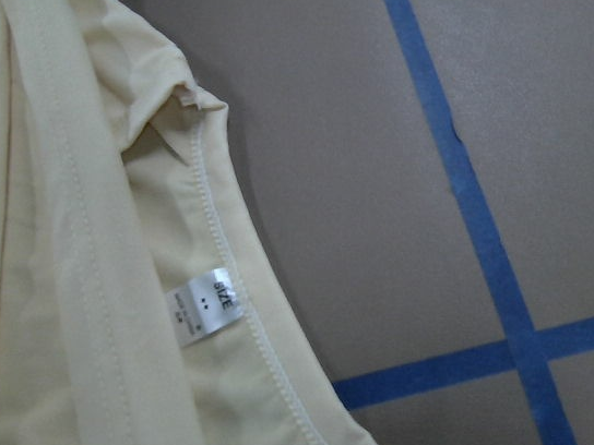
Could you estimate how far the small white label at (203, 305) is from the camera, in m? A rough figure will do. about 0.18 m
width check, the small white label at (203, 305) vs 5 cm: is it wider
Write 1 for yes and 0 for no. 0
